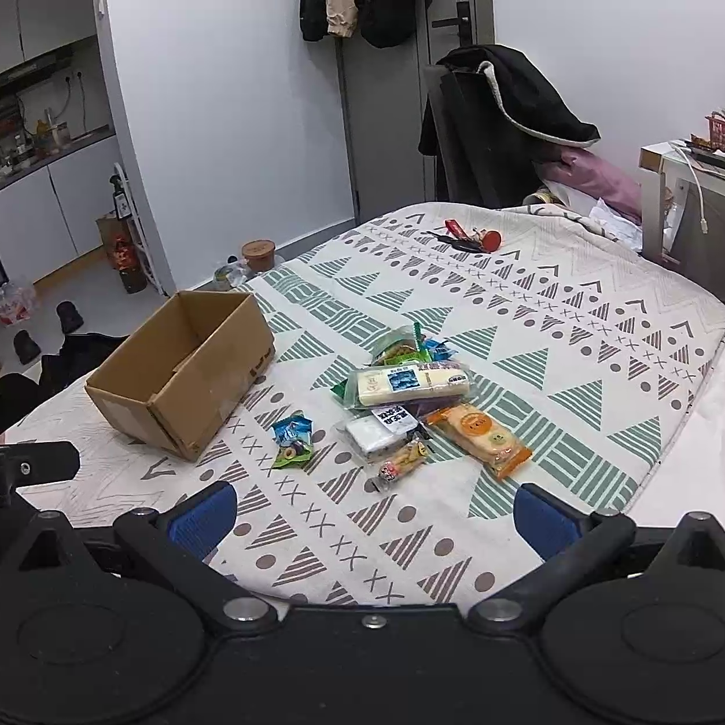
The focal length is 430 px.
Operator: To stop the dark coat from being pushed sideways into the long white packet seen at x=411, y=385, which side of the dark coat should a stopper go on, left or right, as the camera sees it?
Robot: left
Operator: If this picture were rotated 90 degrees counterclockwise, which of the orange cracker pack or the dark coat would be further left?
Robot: the dark coat
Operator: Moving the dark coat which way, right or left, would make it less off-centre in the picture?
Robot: left
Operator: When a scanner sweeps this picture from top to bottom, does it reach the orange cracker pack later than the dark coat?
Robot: yes
